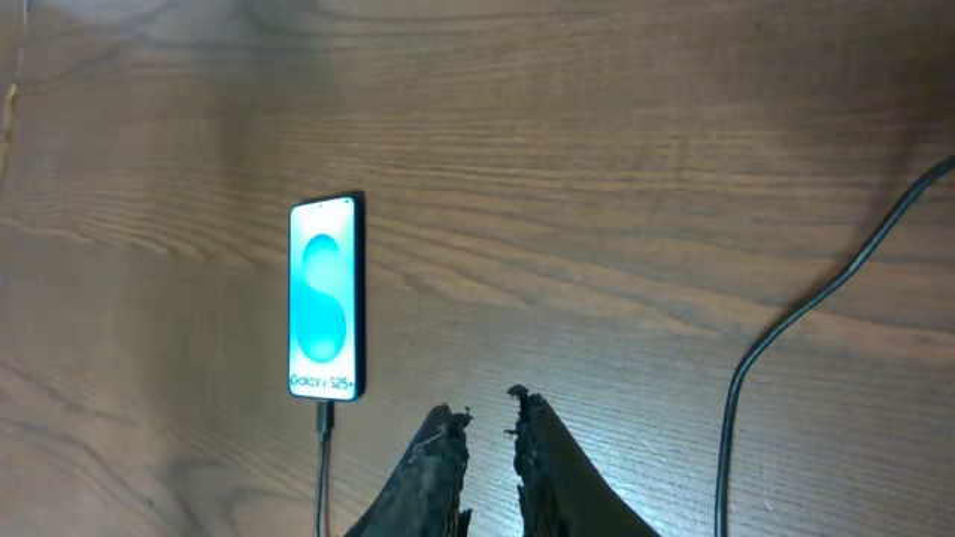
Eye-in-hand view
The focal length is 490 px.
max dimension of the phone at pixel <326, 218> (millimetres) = 159
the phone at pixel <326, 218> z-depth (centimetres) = 38.9
